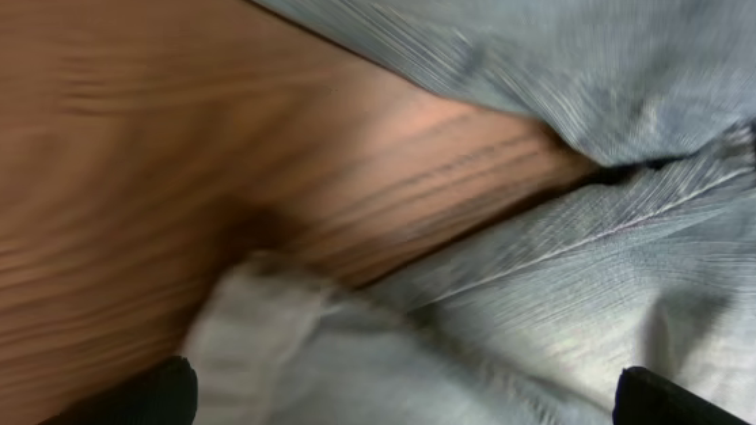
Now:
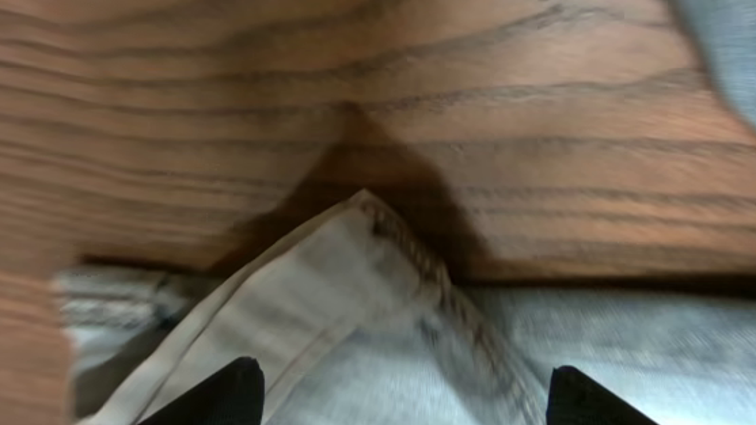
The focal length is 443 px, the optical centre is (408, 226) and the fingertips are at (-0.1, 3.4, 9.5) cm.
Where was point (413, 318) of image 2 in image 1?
[316, 318]
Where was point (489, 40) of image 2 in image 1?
[279, 127]
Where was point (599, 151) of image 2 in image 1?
[385, 158]
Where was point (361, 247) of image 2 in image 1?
[256, 289]
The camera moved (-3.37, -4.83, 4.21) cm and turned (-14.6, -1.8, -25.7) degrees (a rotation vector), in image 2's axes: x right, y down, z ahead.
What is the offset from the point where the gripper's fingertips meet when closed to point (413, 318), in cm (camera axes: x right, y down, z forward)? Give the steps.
Match in image 1: (316, 318)
Lens distortion: small
With the camera's turn undone = (316, 318) rotated by (14.6, 1.8, 25.7) degrees = (325, 162)
Parallax in y = 162 − 318 = -156 px
Pixels from centre = 162 − 226 = -64 px
Depth = (focal length × move down − pixels from centre × move ahead) ÷ parallax = (443 × (-4.83) − (-64) × 4.21) ÷ (-156) = (-2139.69 − (-269.44)) ÷ (-156) = -1870.25 ÷ (-156) = 12.0 cm
Right of the camera = (x − centre x) × depth ÷ focal length = (413 − 408) × 12.0 ÷ 443 = 0.1 cm
Down from the camera = (y − centre y) × depth ÷ focal length = (318 − 226) × 12.0 ÷ 443 = 2.5 cm
From the fingertips = (right, down, depth) − fingertips = (0.1, 2.5, 12.0) − (-0.1, 3.4, 9.5) = (0.2, -0.9, 2.5) cm
Between the fingers? no
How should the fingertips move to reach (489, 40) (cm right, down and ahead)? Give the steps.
Match in image 1: (279, 127)
Lens distortion: small
With the camera's turn undone = (279, 127) rotated by (14.6, 1.8, 25.7) degrees = (368, -47)
Parallax in x = 368 − 489 = -121 px
Pixels from centre = 368 − 408 = -40 px
Depth = (focal length × move right − pixels from centre × move ahead) ÷ parallax = (443 × (-3.37) − (-40) × 4.21) ÷ (-121) = (-1492.91 − (-168.4)) ÷ (-121) = -1324.51 ÷ (-121) = 10.9 cm
Right of the camera = (x − centre x) × depth ÷ focal length = (489 − 408) × 10.9 ÷ 443 = 2.0 cm
Down from the camera = (y − centre y) × depth ÷ focal length = (40 − 226) × 10.9 ÷ 443 = -4.6 cm
From the fingertips = (right, down, depth) − fingertips = (2.0, -4.6, 10.9) − (-0.1, 3.4, 9.5) = (2.1, -8.0, 1.4) cm
Between the fingers? no
